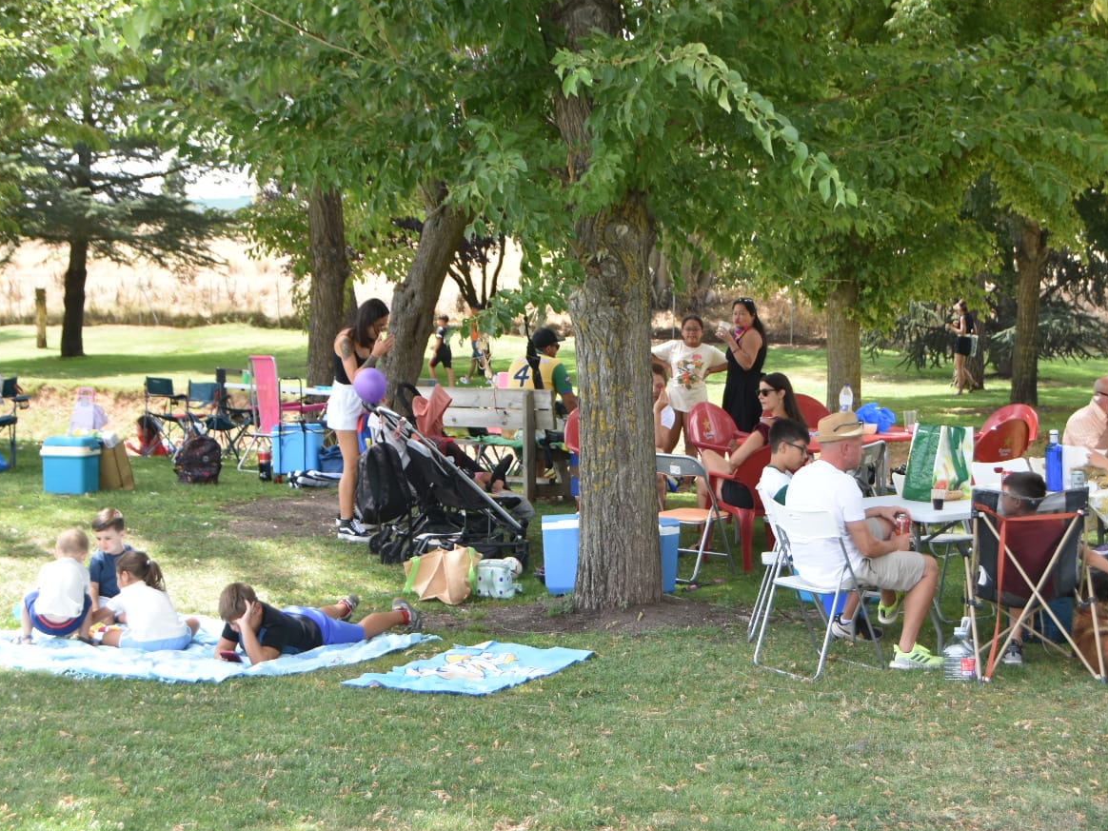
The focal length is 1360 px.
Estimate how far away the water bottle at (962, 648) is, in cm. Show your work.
Edge pixels: (964, 615), (963, 681)
True size ≈ 31.6 cm
Size in the image = √((964 - 963)² + (681 - 615)²) = 66 px
Distance = focal length × true size / size in the image = 1360 × 31.6 / 66 = 651.2 cm
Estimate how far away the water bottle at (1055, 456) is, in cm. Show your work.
Edge pixels: (1053, 428), (1053, 492)
True size ≈ 35.6 cm
Size in the image = 492 - 428 = 64 px
Distance = focal length × true size / size in the image = 1360 × 35.6 / 64 = 756.5 cm
